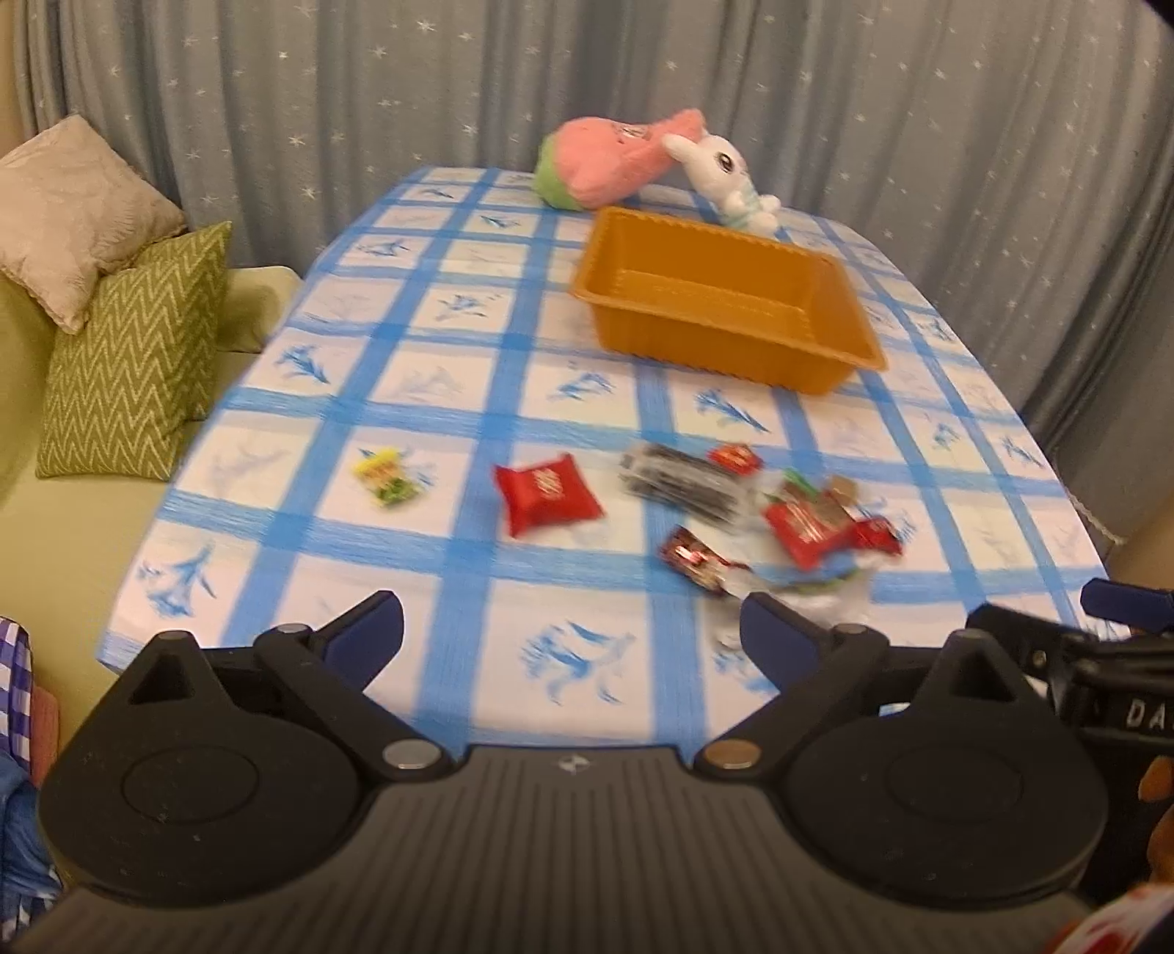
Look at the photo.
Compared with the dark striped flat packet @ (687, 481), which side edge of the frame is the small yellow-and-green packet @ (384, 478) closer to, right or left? Left
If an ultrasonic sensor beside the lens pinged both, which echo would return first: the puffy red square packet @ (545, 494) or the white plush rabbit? The puffy red square packet
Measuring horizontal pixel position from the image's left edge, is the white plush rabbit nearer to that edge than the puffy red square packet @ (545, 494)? No
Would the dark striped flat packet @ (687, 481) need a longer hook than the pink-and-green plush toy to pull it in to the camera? No
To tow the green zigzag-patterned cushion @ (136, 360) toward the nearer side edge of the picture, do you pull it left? Yes
